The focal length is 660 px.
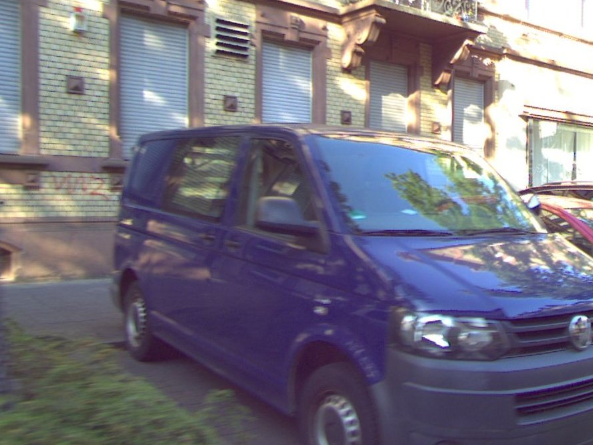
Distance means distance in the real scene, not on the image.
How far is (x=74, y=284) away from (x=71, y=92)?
2.57 meters

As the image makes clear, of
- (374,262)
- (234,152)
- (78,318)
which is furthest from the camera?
(78,318)

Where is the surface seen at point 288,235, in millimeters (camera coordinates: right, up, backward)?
(-33, -70, -3798)

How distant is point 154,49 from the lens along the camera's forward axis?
34.7 feet

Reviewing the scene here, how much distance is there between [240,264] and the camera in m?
4.21

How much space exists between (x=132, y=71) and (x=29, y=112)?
5.22 feet

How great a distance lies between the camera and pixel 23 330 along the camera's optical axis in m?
6.32

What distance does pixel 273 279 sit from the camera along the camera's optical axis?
12.7 ft

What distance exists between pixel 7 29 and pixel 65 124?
137 centimetres

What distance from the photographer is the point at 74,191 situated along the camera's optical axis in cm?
987

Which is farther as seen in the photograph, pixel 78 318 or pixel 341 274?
pixel 78 318

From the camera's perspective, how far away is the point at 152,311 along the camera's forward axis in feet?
18.1

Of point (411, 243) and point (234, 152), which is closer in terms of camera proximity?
point (411, 243)

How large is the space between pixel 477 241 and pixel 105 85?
7.82 metres

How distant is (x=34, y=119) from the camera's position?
376 inches

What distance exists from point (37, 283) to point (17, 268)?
0.46 meters

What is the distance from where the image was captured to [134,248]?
5902 millimetres

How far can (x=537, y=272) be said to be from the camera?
3.20 meters

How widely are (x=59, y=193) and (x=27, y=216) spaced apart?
1.61 feet

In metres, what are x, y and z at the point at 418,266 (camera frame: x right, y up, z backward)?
(0.58, -0.20, -3.06)

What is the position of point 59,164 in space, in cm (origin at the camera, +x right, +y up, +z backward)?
(-316, 77, -972)

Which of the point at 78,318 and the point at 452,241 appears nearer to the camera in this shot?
the point at 452,241

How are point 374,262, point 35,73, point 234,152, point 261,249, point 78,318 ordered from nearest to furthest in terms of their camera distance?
point 374,262, point 261,249, point 234,152, point 78,318, point 35,73
